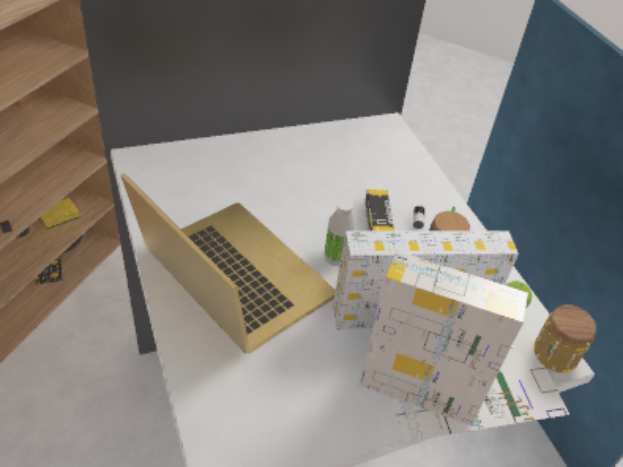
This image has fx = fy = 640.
Query: Is the bottle at (336,231) less than 3 meters out from the lens? (yes/no)
Result: Yes.
Query: Estimate depth: the laptop at (245,257).
Result: 1.28 meters.
Query: Distance of the point at (382,191) from the lens?
Result: 1.42 meters.
Query: distance from the bottle at (336,231) to the jar at (565,338)?
Result: 0.46 meters.
Query: distance from the laptop at (245,257) to the box at (440,336)?
Result: 0.48 meters.
Query: Where along the depth axis is the point at (410,335), counting from the camera?
Result: 0.97 meters.
Query: From the camera, how far is the jar at (565,338)?
Result: 1.09 meters.
